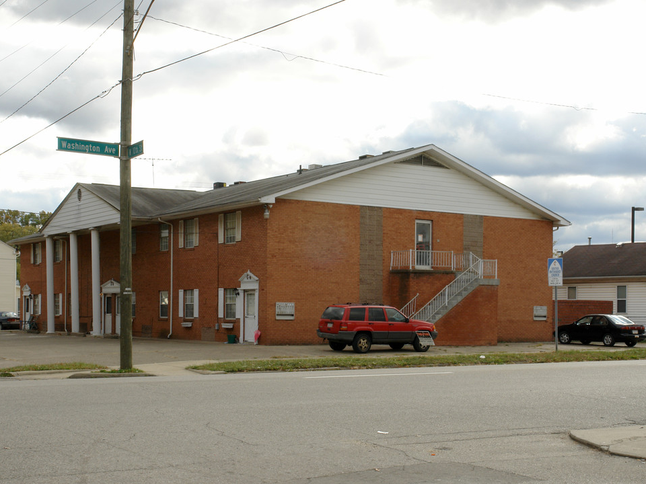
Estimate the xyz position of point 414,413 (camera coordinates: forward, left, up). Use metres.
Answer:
(11.18, -1.32, -2.47)

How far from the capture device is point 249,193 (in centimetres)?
3301

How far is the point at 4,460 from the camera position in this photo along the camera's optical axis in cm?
765

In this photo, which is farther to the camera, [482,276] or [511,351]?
[482,276]

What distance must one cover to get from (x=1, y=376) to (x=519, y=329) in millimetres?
24529

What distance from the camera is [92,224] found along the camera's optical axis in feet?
124

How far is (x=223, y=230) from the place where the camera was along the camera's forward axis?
3205 cm

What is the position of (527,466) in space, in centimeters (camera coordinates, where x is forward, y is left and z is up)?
(805, -211, -232)

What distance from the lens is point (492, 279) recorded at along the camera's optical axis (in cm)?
3154

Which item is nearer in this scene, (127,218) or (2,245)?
(127,218)

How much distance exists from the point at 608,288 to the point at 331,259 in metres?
22.5

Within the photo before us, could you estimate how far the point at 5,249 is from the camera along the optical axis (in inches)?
2564

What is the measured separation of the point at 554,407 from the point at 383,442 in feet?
14.2

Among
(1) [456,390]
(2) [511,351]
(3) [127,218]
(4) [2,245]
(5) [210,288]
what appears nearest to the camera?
(1) [456,390]

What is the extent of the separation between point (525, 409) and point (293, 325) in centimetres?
1821

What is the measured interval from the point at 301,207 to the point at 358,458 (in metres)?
22.2

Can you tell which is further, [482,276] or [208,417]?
[482,276]

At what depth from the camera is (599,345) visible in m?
36.1

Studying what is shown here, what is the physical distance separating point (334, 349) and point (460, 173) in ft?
39.4

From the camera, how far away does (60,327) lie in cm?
4500

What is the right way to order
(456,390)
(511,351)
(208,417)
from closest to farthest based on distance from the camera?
(208,417), (456,390), (511,351)

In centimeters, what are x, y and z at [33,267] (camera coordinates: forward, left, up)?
(4996, 1878, -164)

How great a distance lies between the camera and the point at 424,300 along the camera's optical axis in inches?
1243
